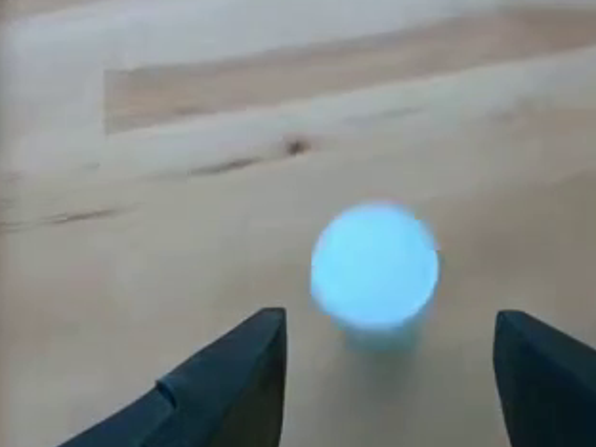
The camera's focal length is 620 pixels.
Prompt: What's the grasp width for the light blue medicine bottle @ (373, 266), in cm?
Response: 3.0 centimeters

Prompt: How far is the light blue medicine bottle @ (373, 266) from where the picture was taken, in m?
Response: 0.141 meters

